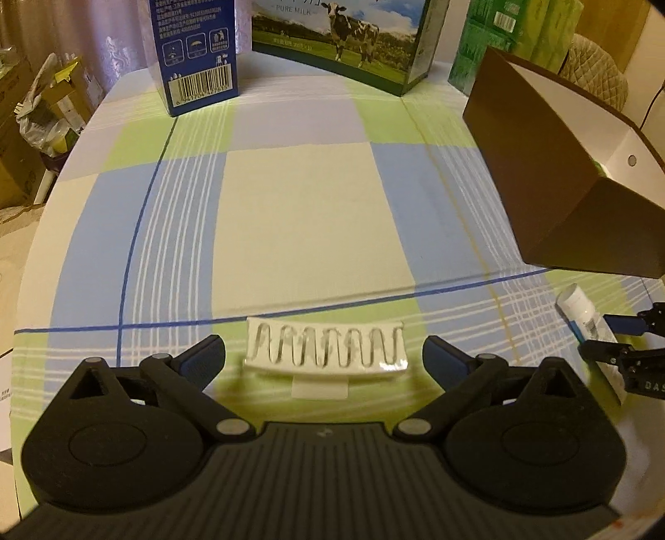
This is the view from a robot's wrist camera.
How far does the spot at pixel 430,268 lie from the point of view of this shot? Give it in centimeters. The depth is 23.4 centimeters.
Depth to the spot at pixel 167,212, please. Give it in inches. Approximately 9.4 inches.
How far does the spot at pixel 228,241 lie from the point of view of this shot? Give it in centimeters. The camera is 23.0 centimeters from the spot at pixel 228,241.
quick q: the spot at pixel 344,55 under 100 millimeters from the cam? No
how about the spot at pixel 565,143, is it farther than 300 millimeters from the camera No
